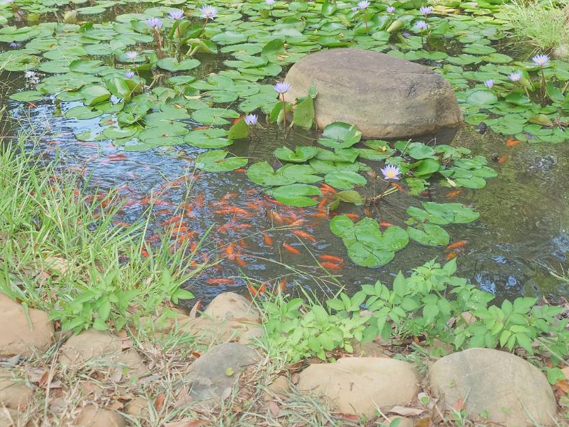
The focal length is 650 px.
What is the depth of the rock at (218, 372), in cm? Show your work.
Edges: (242, 343), (193, 401)
Real size ~ 15.1 cm
Size in the image = sqrt((242 - 193)**2 + (401 - 343)**2) = 76 px
Distance = focal length * real size / size in the image = 650 * 15.1 / 76 = 129.1 cm
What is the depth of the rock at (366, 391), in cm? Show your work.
Edges: (297, 387), (419, 387)
Real size ~ 24.1 cm
Size in the image = 419 - 297 = 122 px
Distance = focal length * real size / size in the image = 650 * 24.1 / 122 = 128.4 cm
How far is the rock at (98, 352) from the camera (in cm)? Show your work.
Edges: (60, 348), (147, 369)
Real size ~ 18.4 cm
Size in the image = sqrt((147 - 60)**2 + (369 - 348)**2) = 89 px
Distance = focal length * real size / size in the image = 650 * 18.4 / 89 = 134.4 cm
